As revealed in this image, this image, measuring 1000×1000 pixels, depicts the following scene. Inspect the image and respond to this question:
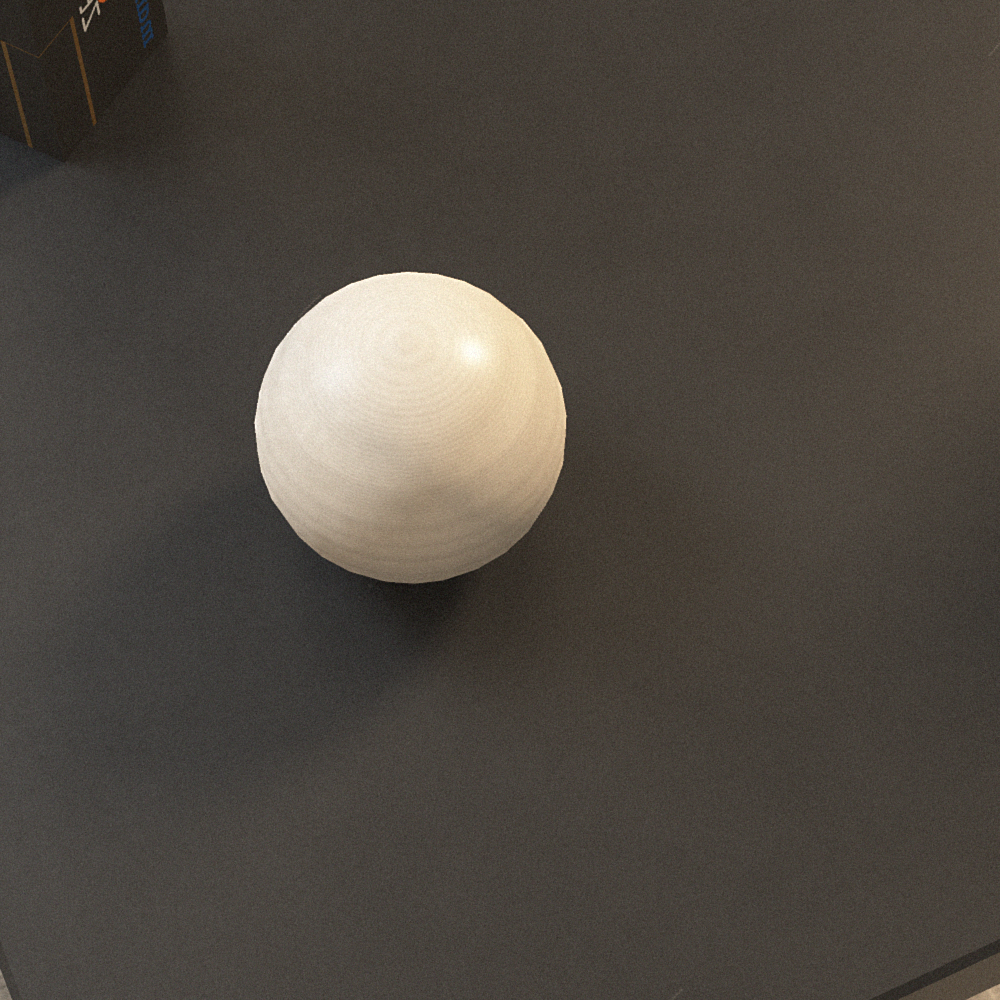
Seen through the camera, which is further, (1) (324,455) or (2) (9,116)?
(2) (9,116)

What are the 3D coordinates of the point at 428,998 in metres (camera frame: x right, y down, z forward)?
(-0.015, 0.101, 0.505)

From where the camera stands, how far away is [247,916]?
51.3cm

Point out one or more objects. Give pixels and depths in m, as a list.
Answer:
- ball (410,427): 0.500 m

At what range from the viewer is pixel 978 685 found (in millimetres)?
540

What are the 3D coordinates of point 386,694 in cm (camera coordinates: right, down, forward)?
(-2.5, 4.2, 53.9)

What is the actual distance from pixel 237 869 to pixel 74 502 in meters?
0.098

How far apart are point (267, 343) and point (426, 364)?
0.092 metres

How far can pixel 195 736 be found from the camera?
534mm

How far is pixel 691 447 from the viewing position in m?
0.570

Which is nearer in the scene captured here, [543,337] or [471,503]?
[471,503]

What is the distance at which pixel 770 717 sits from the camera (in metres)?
0.536

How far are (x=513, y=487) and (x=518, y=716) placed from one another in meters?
0.055

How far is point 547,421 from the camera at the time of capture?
0.517m

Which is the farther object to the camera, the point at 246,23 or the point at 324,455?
the point at 246,23

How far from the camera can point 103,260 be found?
59.7 centimetres

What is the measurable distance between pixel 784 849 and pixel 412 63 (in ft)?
0.746

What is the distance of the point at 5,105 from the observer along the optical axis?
1.976 ft
